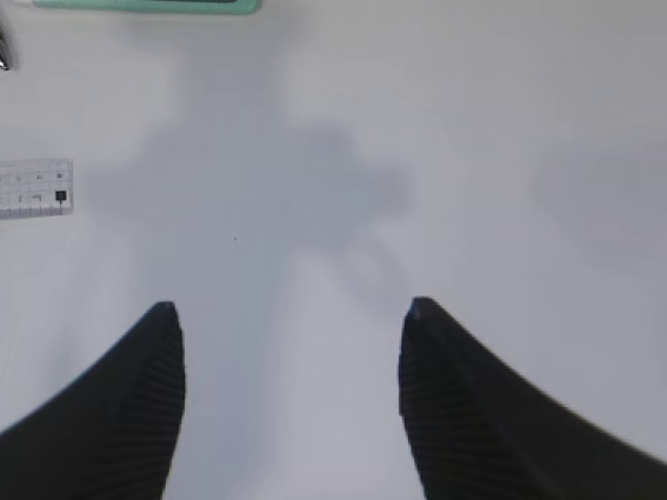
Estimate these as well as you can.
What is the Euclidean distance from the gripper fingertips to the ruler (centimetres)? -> 23.1
